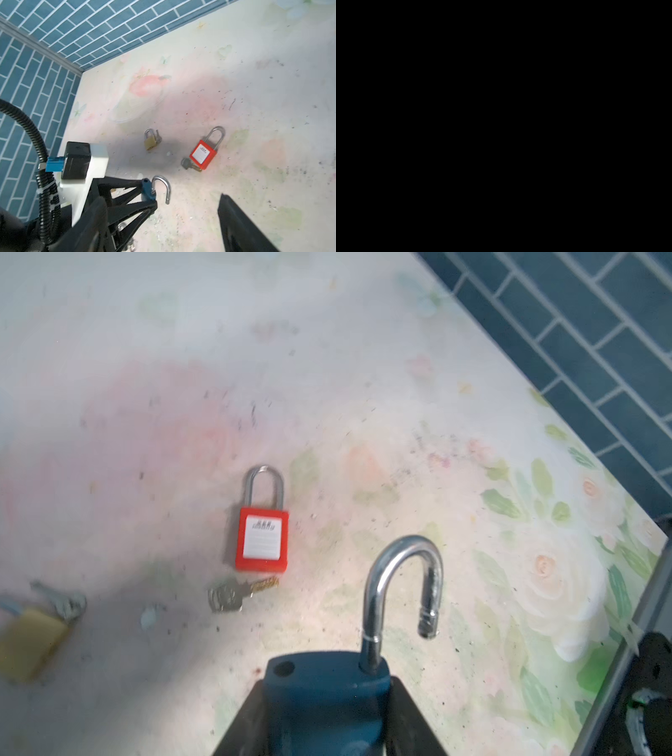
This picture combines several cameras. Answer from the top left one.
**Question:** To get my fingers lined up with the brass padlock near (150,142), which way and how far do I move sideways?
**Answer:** Roughly 2.2 cm left for the brass padlock near (150,142).

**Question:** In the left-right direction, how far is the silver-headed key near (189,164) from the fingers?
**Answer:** Maybe 7.0 cm right.

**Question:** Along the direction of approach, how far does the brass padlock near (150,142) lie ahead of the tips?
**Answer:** 31.6 cm in the pointing direction.

